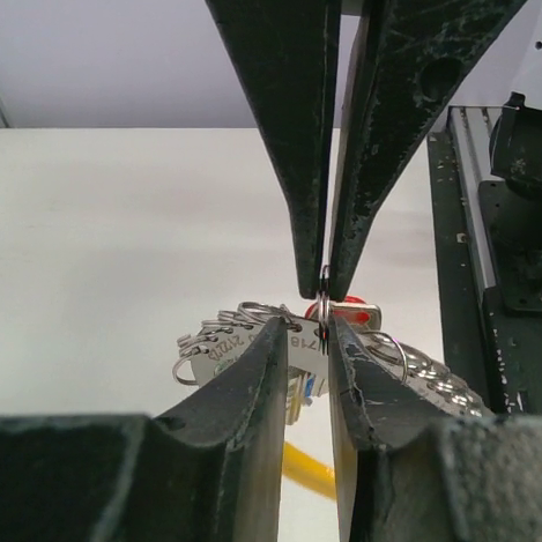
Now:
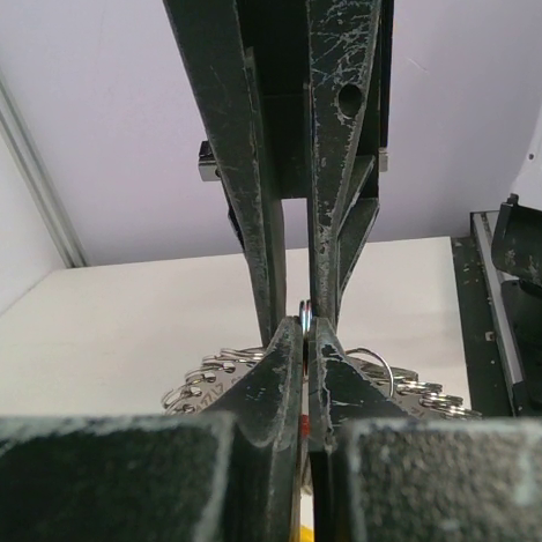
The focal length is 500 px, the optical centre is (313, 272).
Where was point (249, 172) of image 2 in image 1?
moved
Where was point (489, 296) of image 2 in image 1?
[463, 196]
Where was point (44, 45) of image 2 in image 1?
out of view
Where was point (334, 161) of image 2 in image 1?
moved
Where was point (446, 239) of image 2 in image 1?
hidden
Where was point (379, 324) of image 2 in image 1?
hidden
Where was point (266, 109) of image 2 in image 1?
moved
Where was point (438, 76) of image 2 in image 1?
out of view
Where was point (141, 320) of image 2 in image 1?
[74, 194]
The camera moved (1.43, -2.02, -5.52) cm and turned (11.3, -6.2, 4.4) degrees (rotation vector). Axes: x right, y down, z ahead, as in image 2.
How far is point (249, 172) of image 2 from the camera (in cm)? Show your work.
Match in image 1: it moved, so can't triangulate
Depth by eye: about 15.2 cm
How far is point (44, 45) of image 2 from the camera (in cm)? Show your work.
Match in image 1: out of view, so can't triangulate
Depth by eye: about 75.7 cm
